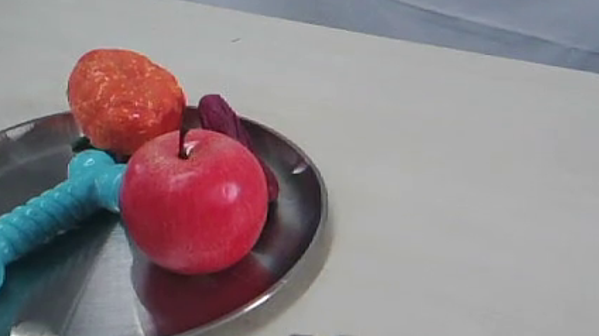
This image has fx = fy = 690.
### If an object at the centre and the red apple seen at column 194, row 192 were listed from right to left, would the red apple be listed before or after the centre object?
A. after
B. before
A

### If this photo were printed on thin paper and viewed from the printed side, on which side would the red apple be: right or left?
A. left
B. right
A

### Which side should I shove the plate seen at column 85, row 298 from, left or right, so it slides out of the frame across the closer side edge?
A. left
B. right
B

